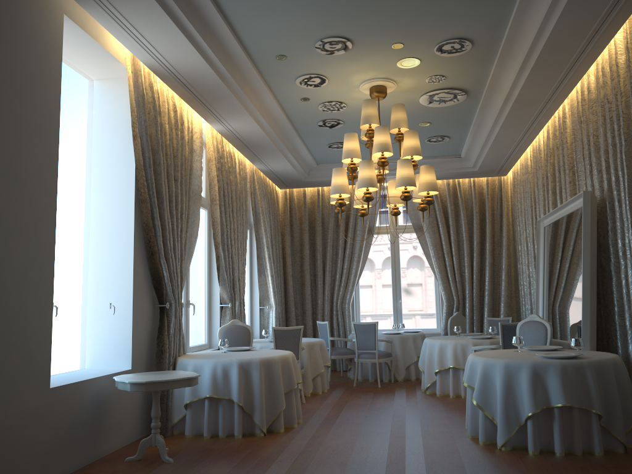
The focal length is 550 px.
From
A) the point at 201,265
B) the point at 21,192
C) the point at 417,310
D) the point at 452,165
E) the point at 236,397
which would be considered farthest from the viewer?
the point at 417,310

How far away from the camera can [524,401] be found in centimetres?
510

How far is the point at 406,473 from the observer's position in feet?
14.8

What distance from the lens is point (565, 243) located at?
718 centimetres

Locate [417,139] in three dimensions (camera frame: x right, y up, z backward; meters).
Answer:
(1.29, 1.23, -6.93)

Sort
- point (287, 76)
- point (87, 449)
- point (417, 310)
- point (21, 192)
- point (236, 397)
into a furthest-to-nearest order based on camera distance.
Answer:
point (417, 310) > point (287, 76) > point (236, 397) > point (87, 449) > point (21, 192)

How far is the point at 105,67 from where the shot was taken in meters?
6.05

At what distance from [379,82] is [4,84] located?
448cm

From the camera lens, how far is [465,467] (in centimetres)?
464

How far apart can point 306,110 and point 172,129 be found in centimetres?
218

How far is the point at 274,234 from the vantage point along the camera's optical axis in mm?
11560

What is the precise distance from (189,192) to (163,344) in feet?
6.98

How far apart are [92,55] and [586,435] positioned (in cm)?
616

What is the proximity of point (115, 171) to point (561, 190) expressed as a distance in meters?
6.19

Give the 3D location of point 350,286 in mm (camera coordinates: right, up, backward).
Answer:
(752, -1071, -11803)

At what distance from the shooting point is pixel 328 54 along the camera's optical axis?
6375 mm

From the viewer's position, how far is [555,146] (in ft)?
26.9

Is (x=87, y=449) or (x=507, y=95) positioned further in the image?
(x=507, y=95)

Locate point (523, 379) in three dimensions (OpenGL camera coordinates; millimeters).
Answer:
(1948, -1340, -5134)

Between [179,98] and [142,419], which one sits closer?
[142,419]

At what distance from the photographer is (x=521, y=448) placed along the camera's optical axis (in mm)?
5204

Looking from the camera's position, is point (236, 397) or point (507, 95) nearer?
point (236, 397)

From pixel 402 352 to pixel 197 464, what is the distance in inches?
226
